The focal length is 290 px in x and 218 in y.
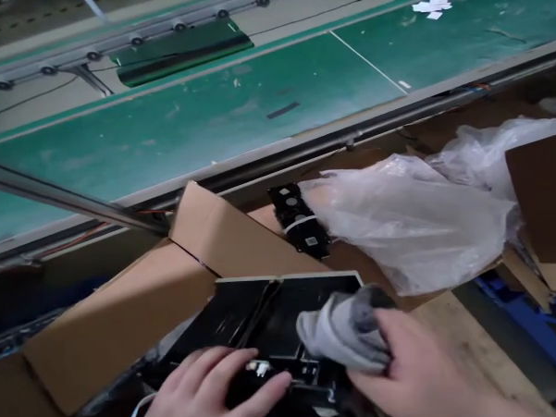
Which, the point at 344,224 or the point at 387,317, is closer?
the point at 387,317

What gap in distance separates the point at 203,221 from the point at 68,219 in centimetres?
29.7

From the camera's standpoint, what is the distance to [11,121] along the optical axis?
3.916ft

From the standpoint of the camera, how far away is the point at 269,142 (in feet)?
2.289

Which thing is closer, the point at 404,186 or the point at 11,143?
the point at 404,186

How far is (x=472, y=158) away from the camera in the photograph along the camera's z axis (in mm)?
888

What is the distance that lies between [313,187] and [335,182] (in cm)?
6.7

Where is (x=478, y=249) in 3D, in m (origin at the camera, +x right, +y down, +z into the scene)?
(0.436, 0.117, 0.615)

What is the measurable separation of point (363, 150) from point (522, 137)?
0.457 m

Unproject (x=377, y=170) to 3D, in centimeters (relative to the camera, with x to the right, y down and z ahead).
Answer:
(27.0, -13.5, 76.9)

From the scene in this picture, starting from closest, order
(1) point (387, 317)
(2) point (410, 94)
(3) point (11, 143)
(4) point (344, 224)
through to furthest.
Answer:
(1) point (387, 317) → (4) point (344, 224) → (2) point (410, 94) → (3) point (11, 143)

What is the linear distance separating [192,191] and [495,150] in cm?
87.7

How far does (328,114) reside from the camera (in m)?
0.696

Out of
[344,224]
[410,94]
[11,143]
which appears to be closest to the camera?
[344,224]

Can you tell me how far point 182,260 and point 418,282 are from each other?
0.581 meters

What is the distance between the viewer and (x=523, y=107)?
1.131 metres

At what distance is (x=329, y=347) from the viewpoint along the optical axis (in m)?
0.218

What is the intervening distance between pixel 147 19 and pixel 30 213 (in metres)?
0.934

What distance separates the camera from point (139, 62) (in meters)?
1.222

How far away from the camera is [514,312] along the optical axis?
1021mm

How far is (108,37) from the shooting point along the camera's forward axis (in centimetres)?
101.9

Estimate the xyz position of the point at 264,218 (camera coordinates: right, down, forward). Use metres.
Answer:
(-0.032, 0.035, 0.780)

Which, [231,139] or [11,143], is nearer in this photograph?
[231,139]
